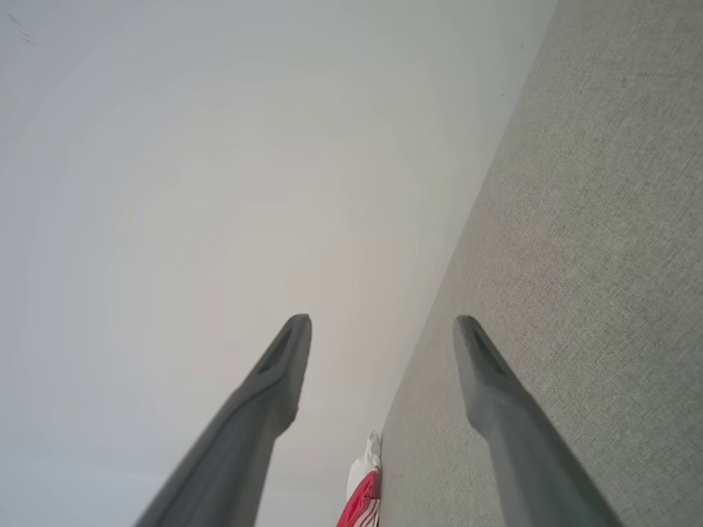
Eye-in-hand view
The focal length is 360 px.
Determine whether point (22, 186) or point (456, 468) is closer to the camera.
(A) point (22, 186)
(B) point (456, 468)
Answer: (B) point (456, 468)
Which sits closer to the camera, point (318, 244) or point (546, 337), in this frame?
(A) point (318, 244)
(B) point (546, 337)
Answer: (B) point (546, 337)
which one closer to camera, point (480, 400) or point (540, 311)?
(A) point (480, 400)
(B) point (540, 311)
Answer: (A) point (480, 400)
In this picture, how far from the camera is point (349, 255)?
(A) 66.2 centimeters
(B) 139.8 centimeters
Answer: (A) 66.2 centimeters
